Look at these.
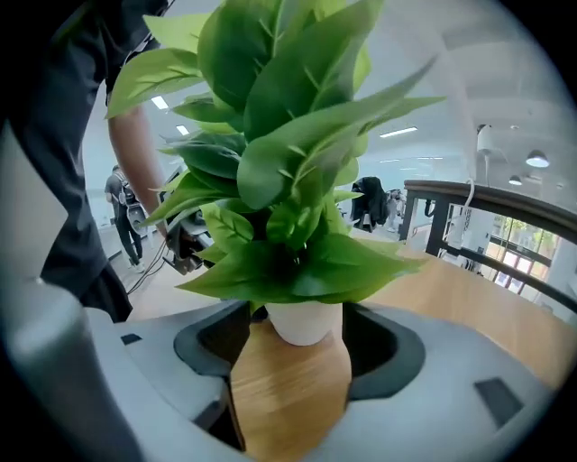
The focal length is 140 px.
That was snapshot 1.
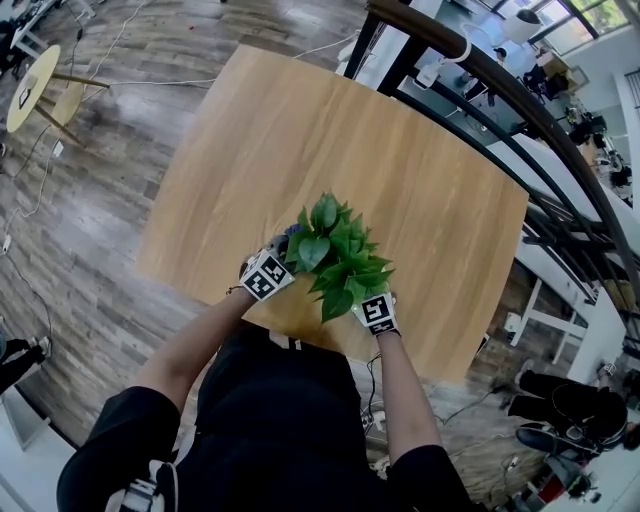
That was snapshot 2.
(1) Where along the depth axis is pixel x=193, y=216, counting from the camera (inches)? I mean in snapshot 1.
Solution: 6.5 inches
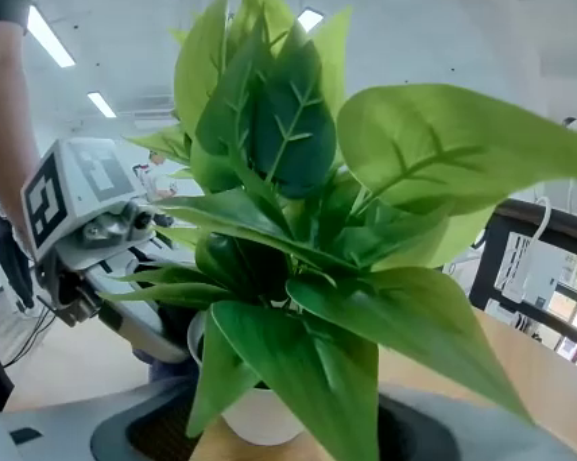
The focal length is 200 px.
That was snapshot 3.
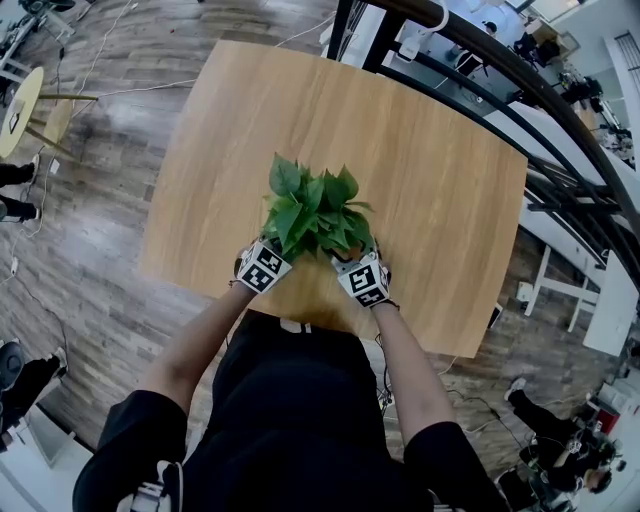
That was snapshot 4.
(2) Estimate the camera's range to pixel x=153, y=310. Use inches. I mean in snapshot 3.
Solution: 4.7 inches
